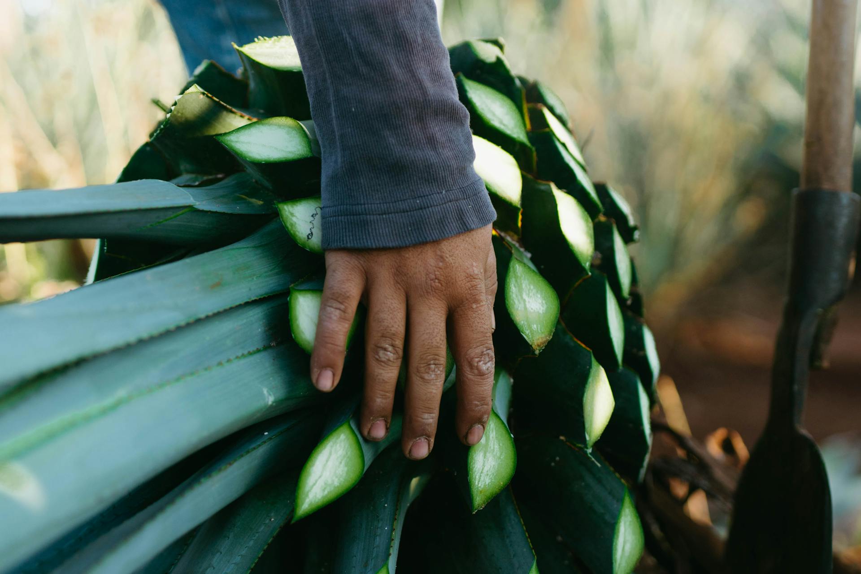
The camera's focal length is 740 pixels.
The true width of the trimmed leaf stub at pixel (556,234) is 4.7 centimetres.
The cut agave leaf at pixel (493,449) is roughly 2.7 centimetres across.
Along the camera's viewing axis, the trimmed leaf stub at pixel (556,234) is 49.3 centimetres out.
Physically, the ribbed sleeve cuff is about 10.0 centimetres in length.
